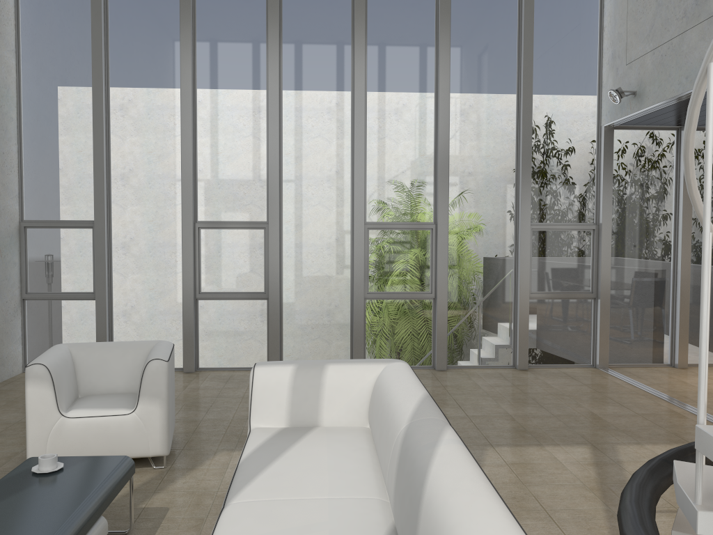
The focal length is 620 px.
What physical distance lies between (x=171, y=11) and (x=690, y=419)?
630cm

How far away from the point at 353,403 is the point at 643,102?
436cm

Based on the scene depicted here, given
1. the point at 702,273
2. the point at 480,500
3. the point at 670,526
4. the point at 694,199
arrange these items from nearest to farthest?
the point at 702,273 < the point at 480,500 < the point at 694,199 < the point at 670,526

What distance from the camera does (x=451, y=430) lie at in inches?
94.9

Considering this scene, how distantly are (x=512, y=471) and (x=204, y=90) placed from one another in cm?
495

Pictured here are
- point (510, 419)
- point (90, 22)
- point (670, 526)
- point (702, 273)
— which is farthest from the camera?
point (90, 22)

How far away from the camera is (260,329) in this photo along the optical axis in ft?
22.2

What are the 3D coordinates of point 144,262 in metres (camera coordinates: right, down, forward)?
(-2.29, -0.06, 6.67)

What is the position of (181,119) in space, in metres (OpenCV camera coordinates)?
(-1.85, -1.56, 6.51)

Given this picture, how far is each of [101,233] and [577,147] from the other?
526cm

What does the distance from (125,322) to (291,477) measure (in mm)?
4535

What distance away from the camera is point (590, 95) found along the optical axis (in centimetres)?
686

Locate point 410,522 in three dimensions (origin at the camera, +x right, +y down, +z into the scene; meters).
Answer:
(0.17, 0.80, 1.95)

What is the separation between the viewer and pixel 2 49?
618cm

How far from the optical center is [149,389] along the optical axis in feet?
12.5

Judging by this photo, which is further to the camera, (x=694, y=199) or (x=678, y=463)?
(x=694, y=199)

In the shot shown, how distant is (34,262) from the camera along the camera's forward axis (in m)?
6.60

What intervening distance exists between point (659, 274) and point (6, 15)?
7502 millimetres

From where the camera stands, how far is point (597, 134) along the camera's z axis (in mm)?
6873

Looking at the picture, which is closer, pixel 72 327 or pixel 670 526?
pixel 670 526

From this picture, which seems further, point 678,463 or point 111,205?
point 111,205

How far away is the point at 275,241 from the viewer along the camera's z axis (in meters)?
6.62

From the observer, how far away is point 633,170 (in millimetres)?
6923
